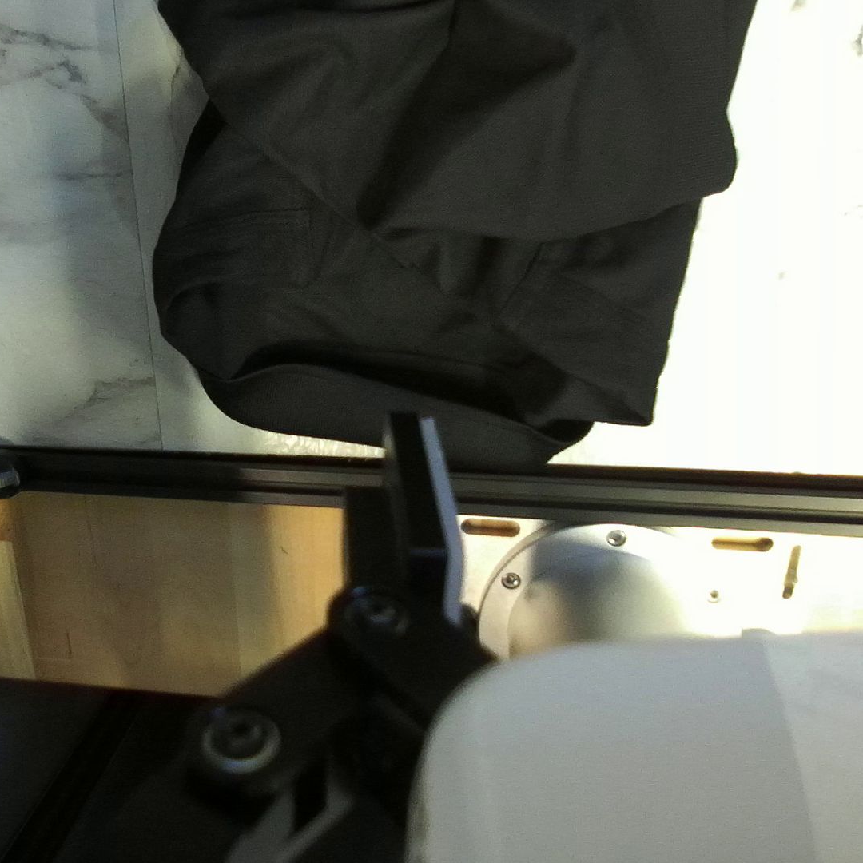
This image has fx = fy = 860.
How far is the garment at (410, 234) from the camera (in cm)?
34.7
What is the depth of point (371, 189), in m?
0.36
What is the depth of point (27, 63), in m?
0.39
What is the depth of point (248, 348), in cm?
38.5
